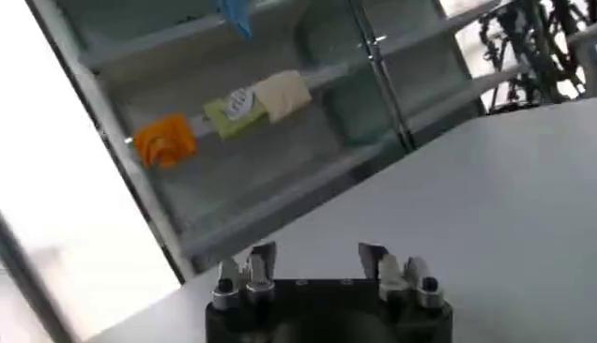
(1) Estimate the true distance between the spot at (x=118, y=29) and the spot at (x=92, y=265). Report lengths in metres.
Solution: 1.089 metres
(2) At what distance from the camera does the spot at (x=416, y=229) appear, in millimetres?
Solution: 372 millimetres
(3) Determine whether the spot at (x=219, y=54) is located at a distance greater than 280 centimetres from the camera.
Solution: nope
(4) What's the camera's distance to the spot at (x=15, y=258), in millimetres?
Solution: 1369 millimetres
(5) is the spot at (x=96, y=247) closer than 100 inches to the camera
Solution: yep
